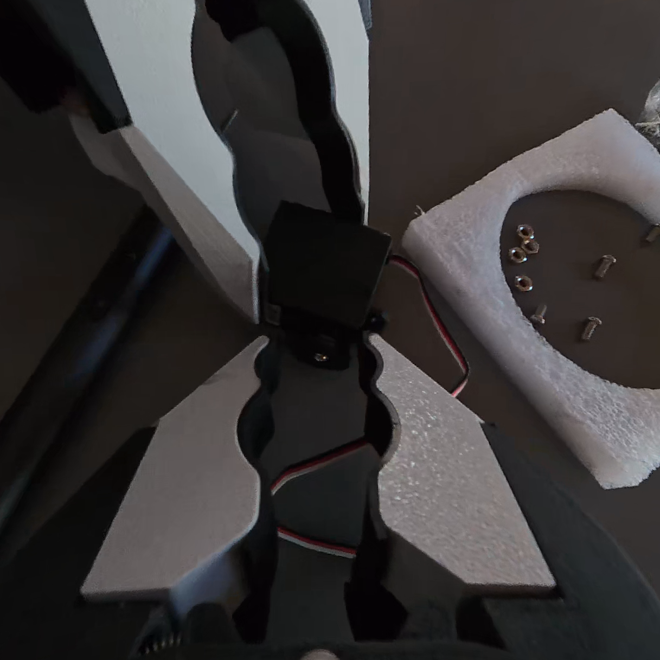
Camera-to-spot at (403,504) range? Give it in millimeters. Answer in a sentence. Relative to the camera, the spot at (403,504) sits at a depth of 73 millimeters.
Which one is more in the foreground, the spot at (562,547) or the spot at (98,229)? Answer in a sentence. Checking the spot at (562,547) against the spot at (98,229), the one with less depth is the spot at (562,547).
Quick check: how far is the spot at (441,213) from the spot at (382,440)? Give it in millimeters. Answer in a sentence. A straight line from the spot at (441,213) to the spot at (382,440) would be 103 millimeters long.
The spot at (170,184) is how far from the camera? Give it in millimeters. Answer in a sentence. The picture puts the spot at (170,184) at a depth of 109 millimeters.
